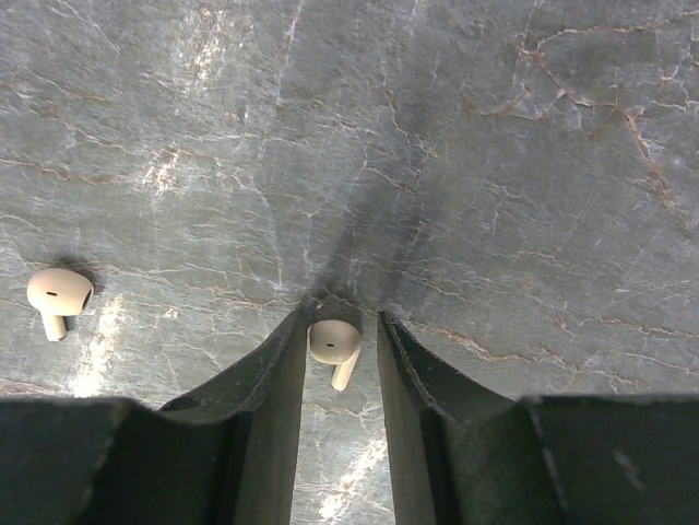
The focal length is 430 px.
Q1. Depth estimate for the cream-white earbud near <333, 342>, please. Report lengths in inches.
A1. I'd say 5.8 inches.

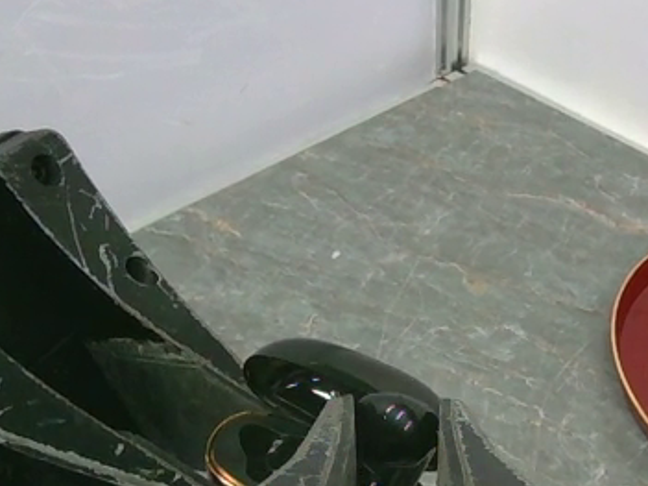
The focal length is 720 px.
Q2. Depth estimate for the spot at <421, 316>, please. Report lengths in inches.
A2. I'd say 22.4 inches.

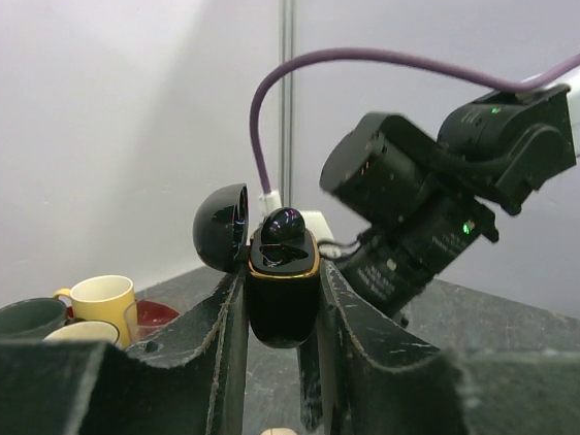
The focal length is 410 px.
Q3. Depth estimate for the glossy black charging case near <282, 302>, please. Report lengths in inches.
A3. I'd say 4.7 inches.

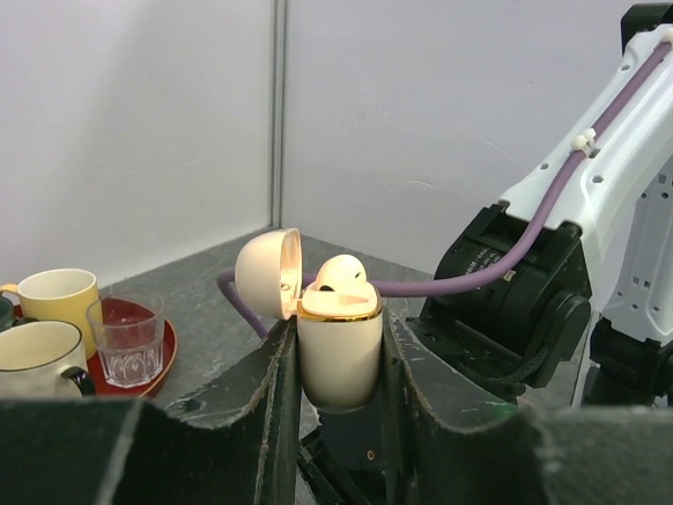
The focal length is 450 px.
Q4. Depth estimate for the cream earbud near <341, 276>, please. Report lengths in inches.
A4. I'd say 4.7 inches.

